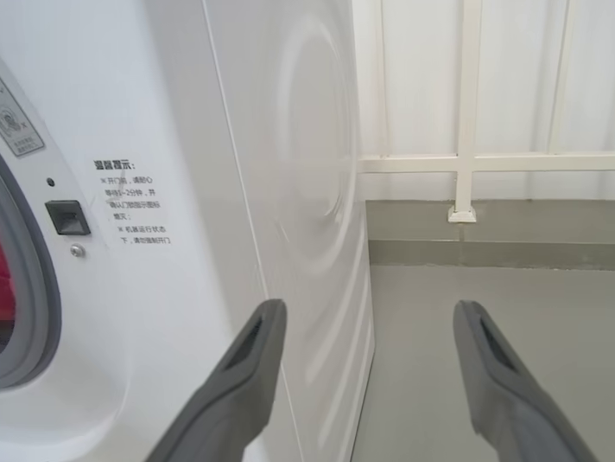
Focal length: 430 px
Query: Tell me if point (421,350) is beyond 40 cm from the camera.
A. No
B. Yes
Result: B
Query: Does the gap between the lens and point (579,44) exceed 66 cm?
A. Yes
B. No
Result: A
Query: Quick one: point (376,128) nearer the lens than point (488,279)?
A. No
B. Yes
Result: A
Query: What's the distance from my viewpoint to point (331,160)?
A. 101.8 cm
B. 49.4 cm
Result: B
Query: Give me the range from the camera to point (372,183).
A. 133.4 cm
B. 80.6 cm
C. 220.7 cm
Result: A
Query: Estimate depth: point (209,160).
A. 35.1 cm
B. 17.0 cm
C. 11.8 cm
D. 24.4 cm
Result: D
